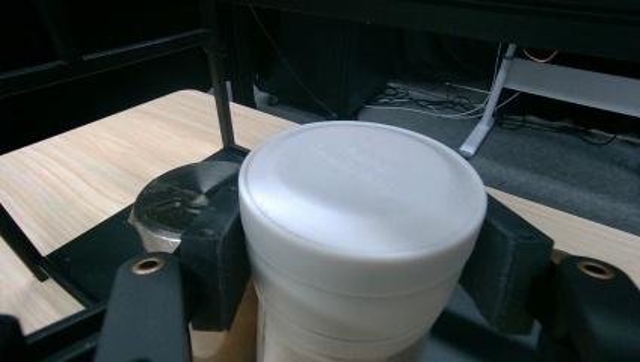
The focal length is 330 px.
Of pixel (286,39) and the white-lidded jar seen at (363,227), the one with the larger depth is pixel (286,39).
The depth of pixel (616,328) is 5 cm.
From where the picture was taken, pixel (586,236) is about 30 cm away.
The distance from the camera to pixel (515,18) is 19 cm.
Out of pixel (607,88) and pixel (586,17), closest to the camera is pixel (586,17).
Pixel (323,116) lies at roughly 158 cm from the camera.
